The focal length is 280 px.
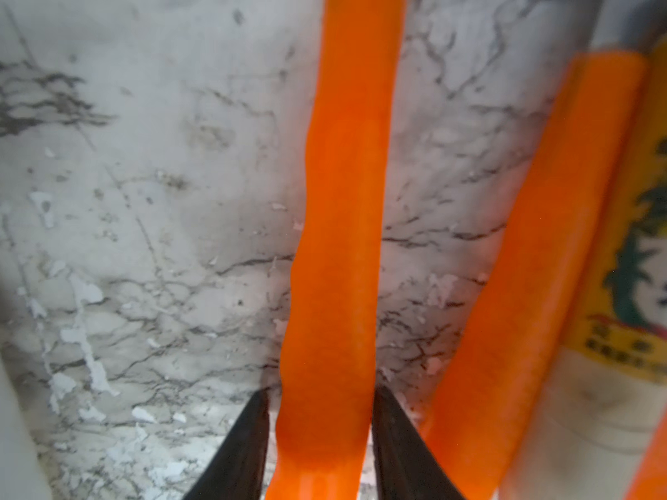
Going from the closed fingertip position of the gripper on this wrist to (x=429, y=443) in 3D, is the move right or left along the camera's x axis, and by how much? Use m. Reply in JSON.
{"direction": "right", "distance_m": 0.037}

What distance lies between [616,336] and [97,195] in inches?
5.16

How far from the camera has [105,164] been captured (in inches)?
2.74

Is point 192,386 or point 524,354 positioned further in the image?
point 192,386

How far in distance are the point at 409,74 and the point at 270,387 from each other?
96 millimetres

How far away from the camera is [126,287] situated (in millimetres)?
81

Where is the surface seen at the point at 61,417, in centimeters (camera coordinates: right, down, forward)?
(-10.2, 5.9, 9.8)

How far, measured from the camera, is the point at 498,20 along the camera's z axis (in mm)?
64

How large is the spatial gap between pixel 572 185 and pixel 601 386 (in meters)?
0.044

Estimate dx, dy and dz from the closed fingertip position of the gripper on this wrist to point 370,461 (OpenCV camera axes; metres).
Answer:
(0.020, 0.025, 0.013)

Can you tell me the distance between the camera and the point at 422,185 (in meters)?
0.075

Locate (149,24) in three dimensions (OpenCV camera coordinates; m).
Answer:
(-0.042, -0.048, 0.061)

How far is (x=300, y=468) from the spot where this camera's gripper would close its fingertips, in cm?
1.7

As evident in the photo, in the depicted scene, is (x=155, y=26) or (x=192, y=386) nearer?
(x=155, y=26)

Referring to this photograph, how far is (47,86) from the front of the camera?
6.3 cm

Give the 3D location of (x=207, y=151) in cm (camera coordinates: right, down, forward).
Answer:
(-3.3, -2.4, 7.0)

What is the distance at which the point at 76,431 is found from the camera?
0.100m

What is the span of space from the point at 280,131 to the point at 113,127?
0.140ft

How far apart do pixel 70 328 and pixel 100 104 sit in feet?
0.220

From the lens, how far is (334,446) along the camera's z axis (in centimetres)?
8.0

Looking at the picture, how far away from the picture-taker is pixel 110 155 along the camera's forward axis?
0.069m

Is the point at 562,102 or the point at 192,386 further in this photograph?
the point at 192,386

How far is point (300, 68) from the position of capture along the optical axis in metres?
0.065

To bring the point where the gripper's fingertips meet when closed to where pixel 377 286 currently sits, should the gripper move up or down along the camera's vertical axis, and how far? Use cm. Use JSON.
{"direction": "up", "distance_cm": 4.1}
